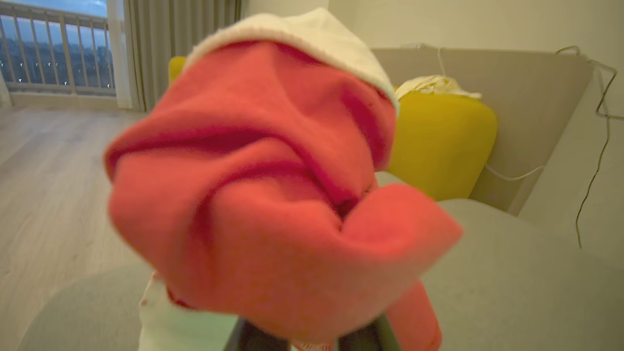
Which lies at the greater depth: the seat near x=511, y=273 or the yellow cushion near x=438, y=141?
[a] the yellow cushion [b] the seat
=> [a] the yellow cushion
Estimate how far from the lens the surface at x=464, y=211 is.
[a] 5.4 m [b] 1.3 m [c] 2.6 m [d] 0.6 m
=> [d] 0.6 m
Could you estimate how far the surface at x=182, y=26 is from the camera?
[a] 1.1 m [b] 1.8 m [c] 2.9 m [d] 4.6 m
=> [c] 2.9 m
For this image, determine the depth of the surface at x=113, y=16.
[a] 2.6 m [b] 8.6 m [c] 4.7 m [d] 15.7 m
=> [a] 2.6 m
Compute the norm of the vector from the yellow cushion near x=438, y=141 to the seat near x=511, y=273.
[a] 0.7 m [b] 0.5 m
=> [b] 0.5 m
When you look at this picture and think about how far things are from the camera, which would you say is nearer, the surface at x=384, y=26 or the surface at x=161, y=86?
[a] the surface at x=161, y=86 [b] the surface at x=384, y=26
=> [b] the surface at x=384, y=26
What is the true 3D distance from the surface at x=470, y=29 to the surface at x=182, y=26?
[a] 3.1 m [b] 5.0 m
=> [a] 3.1 m
